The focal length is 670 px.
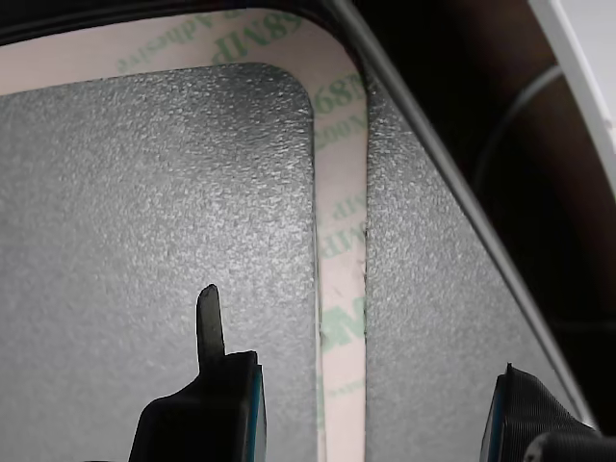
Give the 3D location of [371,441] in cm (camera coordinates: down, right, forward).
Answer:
(6.4, 1.7, 20.9)

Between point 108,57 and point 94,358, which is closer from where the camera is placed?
point 108,57

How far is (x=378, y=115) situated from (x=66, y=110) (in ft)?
0.243

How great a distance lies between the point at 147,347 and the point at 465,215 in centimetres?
9.7

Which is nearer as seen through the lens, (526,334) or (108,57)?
(108,57)

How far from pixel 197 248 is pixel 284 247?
0.022 metres

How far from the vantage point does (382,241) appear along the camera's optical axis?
0.554ft

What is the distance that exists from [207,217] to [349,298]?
0.134 ft

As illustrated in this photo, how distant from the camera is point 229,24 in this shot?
11.8cm

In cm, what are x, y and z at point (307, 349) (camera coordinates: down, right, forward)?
(2.9, -0.3, 18.8)

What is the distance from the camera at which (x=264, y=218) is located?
0.164 metres

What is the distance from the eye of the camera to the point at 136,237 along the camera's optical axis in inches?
6.51

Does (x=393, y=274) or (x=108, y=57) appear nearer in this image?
(x=108, y=57)

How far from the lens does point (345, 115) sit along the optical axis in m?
0.129

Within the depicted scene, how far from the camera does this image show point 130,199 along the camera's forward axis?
0.159m

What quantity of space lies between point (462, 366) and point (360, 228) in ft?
0.234

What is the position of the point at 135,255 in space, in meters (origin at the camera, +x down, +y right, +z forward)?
(0.002, -0.048, 0.169)

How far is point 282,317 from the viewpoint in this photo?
0.181 metres

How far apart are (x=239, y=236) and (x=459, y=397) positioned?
0.088 metres

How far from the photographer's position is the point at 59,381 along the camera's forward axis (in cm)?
19.4

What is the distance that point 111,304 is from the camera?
177 millimetres
